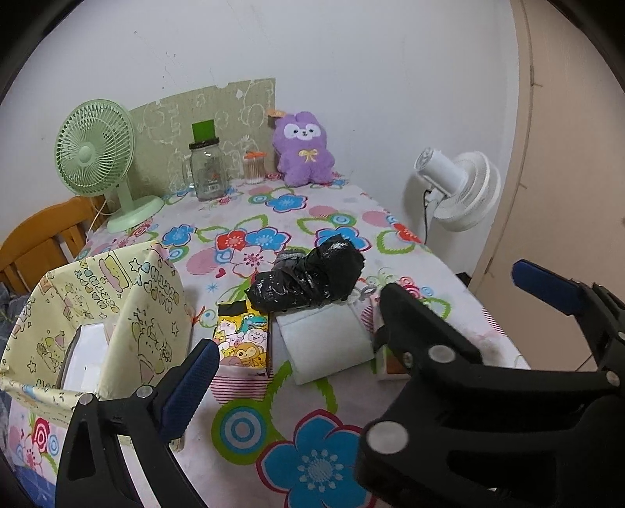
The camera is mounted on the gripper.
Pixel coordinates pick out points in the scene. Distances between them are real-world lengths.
The direct distance between point (292, 478) and point (208, 299) works out to 21.2 centimeters.
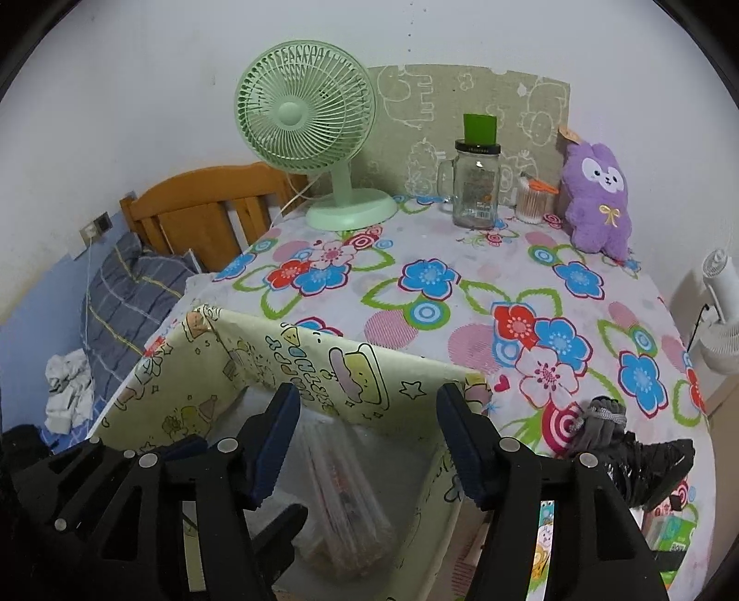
The direct distance between point (540, 344) and point (530, 101) works out to 45.2 centimeters.
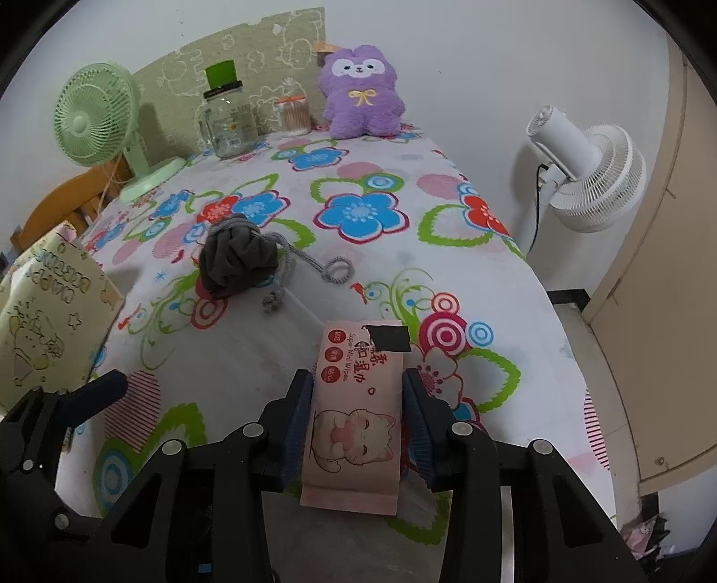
The direct distance between point (282, 180) and point (268, 280) works out to 17.8 centimeters.
